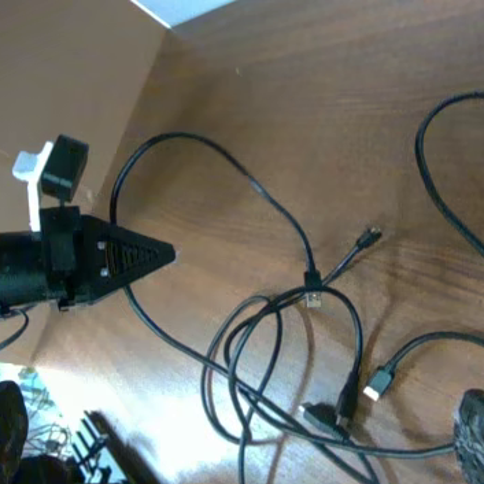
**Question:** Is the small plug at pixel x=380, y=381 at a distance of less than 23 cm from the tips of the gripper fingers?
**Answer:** no

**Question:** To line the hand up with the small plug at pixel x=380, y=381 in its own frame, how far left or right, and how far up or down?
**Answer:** 11.0 cm to the right, 18.1 cm down

